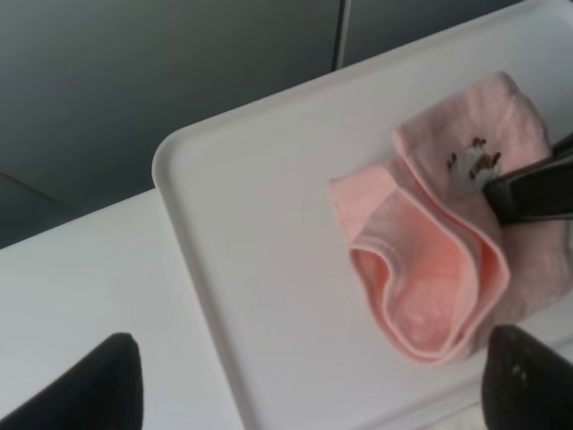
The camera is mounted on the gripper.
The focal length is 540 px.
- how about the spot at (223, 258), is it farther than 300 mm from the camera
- yes
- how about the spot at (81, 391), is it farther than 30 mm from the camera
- yes
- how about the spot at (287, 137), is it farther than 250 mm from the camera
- yes
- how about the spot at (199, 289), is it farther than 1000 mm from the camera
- no
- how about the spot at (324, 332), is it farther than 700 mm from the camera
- no
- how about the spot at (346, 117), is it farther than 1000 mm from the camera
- no
